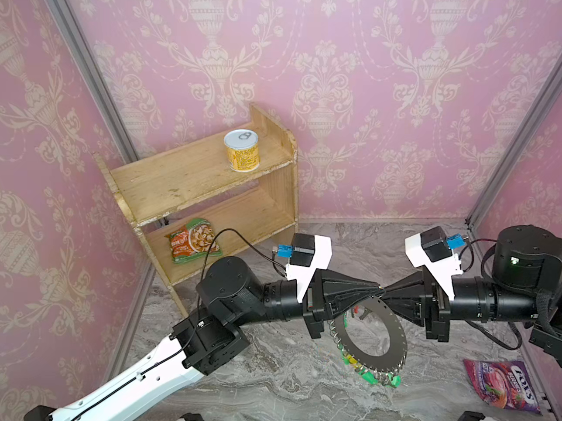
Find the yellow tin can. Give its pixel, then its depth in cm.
(242, 147), 70.4 cm
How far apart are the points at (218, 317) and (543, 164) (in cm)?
99.9
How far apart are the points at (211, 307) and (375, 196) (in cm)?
92.5
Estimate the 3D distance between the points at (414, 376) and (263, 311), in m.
0.599
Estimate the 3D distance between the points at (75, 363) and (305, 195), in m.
0.837
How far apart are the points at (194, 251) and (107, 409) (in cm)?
50.1
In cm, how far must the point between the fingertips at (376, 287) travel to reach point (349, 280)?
4.0
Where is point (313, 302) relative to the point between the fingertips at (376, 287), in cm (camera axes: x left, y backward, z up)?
8.9, 3.4, -1.5
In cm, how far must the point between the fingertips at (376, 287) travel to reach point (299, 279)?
10.8
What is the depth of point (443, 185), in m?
1.147
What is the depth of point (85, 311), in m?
0.840
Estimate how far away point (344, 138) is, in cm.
100.4
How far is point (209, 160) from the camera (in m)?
0.766
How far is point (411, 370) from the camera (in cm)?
87.2
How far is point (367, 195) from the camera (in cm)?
118.5
